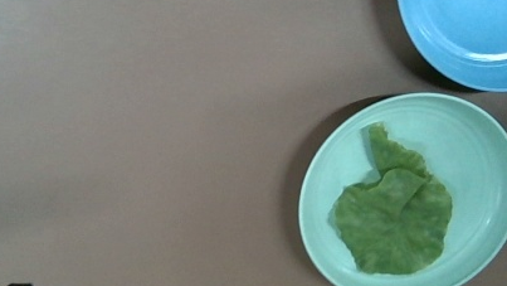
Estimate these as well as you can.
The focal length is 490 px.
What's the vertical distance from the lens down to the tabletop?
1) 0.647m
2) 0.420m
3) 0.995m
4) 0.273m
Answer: 2)
